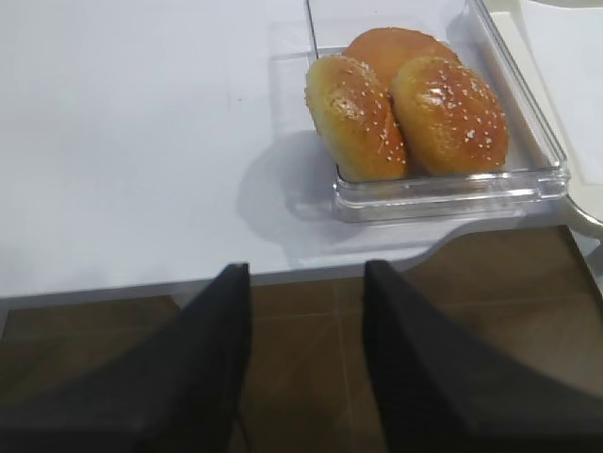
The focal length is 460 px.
Tell me whether the surface at <108, 21> is closer to the camera than the surface at <208, 208>. -> no
Measure the straight-line distance from the surface at <260, 425> to the surface at <208, 208>. Give it in cm. -> 81.9
Quick one: depth of the surface at <127, 229>? Give it in cm. -> 30.3
Between the surface at <474, 158> and the surface at <299, 355>, which is nearer the lens? -> surface at <474, 158>
Which object, the surface at <504, 209> or the surface at <260, 425>, has more distance to the camera? -> surface at <260, 425>
What is the true 3D distance from the surface at <474, 158> to the surface at <108, 21>? Give it in cm. -> 34.4
distance the surface at <127, 229> and the surface at <504, 209>
Give it in cm. -> 24.3
